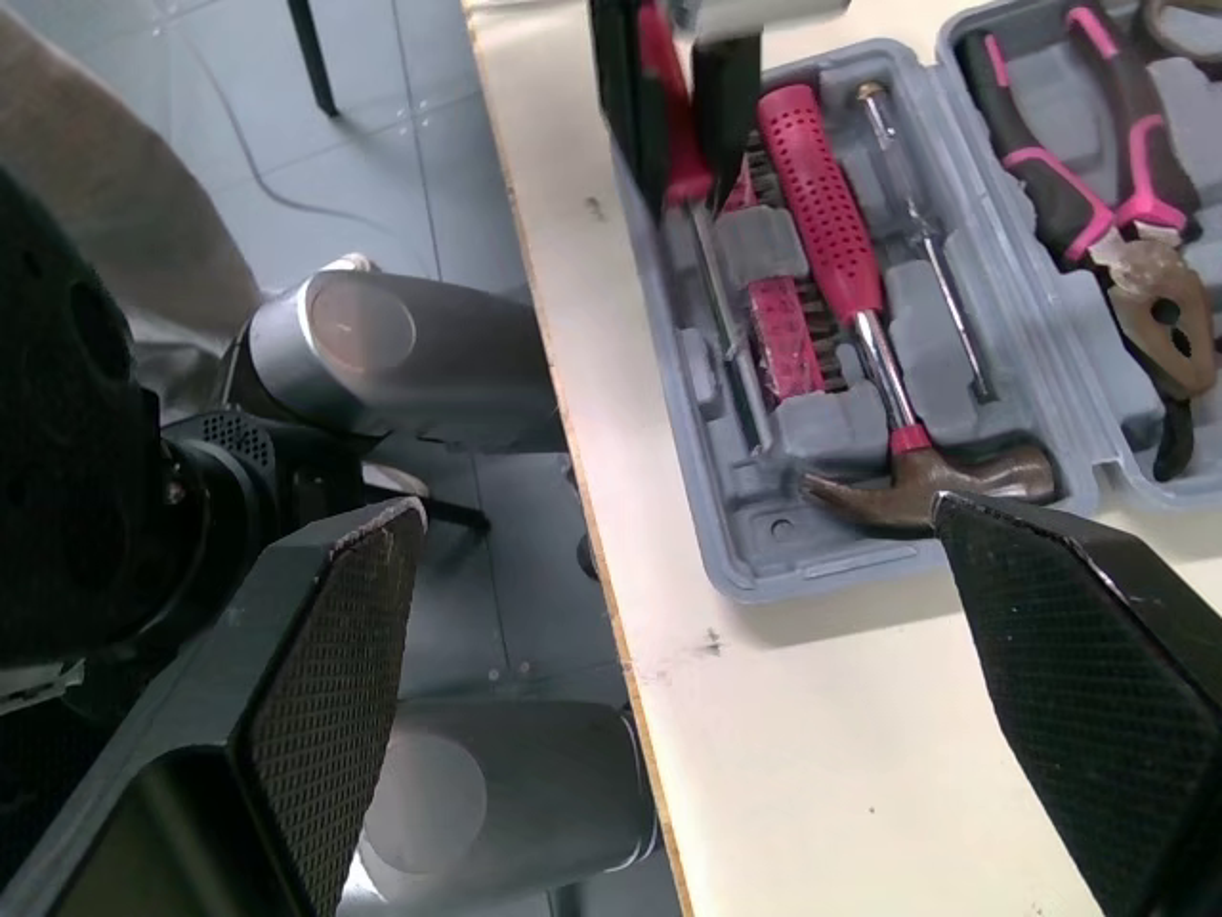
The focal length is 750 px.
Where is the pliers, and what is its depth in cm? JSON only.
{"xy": [1131, 239], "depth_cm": 25.3}
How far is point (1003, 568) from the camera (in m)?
0.086
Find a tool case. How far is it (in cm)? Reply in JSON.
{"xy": [1075, 396], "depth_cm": 23.5}
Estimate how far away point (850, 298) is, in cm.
26.2
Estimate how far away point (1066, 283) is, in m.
0.248
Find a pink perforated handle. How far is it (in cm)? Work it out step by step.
Pixel: (833, 234)
Edges: (793, 215), (850, 194)
Span in pixels = sqrt((850 - 793)**2 + (215 - 194)**2) = 61 px
Physical span ~ 2.2 cm
Distance = focal length * physical span / span in pixels = 750 * 2.2 / 61 = 27.0 cm
